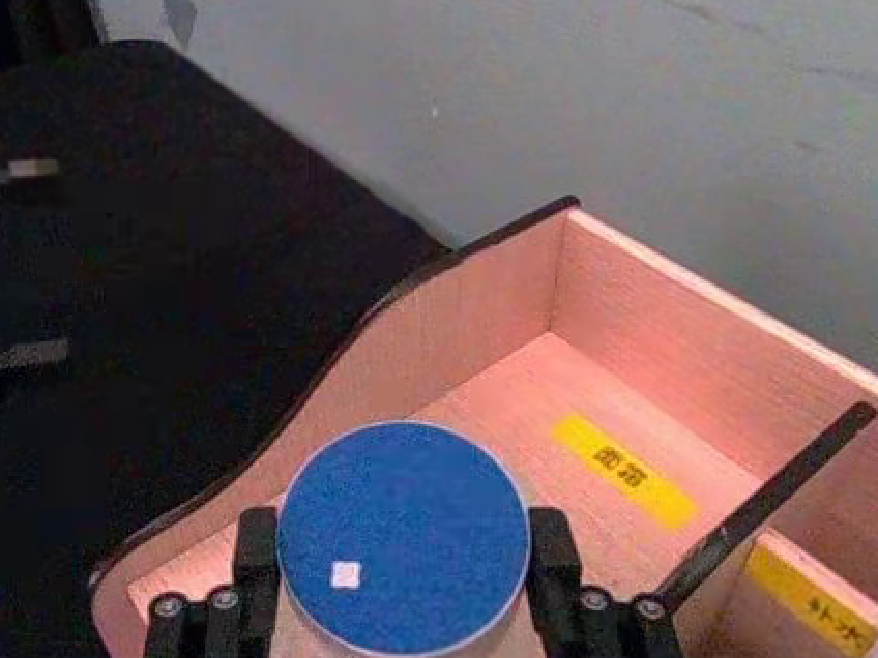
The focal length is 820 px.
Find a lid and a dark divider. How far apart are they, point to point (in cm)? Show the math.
Lid: at (402, 539), depth ≈ 14.9 cm
Dark divider: at (763, 497), depth ≈ 18.8 cm
Gap across the image ≈ 8.6 cm
Depth gap = 18.8 - 14.9 = 3.9 cm
Total distance = sqrt(gap across the image^2 + depth gap^2) = sqrt(8.6^2 + 3.9^2) = 9.4 cm
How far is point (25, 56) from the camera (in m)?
0.85
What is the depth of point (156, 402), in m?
0.40
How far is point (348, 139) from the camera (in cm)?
55.0
